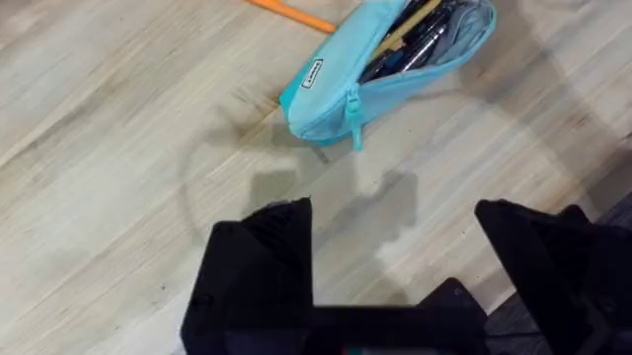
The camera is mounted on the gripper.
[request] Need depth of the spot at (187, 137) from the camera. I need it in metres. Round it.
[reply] 0.40 metres
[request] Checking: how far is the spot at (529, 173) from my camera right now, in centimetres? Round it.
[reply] 44 centimetres
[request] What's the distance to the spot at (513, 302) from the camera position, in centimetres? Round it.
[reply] 45 centimetres
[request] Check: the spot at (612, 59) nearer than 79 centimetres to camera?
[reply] Yes
